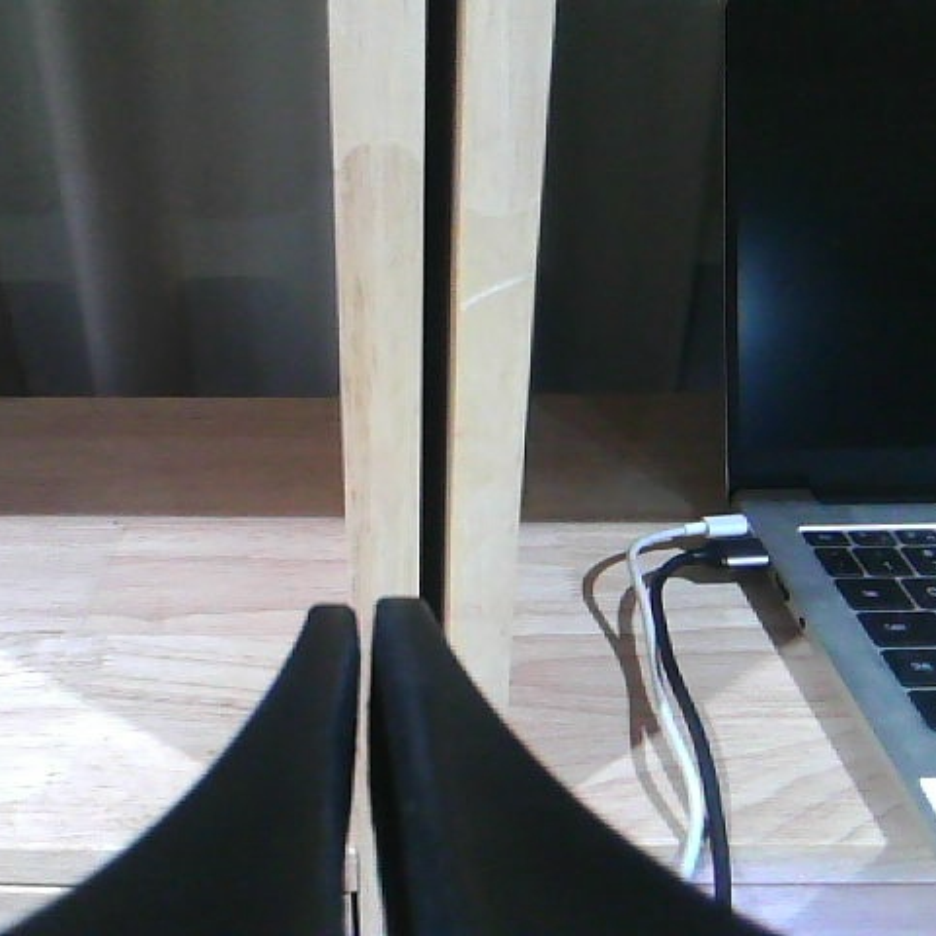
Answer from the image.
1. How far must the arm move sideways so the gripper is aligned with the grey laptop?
Right 8.4 inches.
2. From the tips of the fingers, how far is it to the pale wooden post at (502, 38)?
4.9 inches.
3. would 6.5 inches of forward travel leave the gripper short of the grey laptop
Yep.
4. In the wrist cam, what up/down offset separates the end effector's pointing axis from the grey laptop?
Up 1.9 inches.
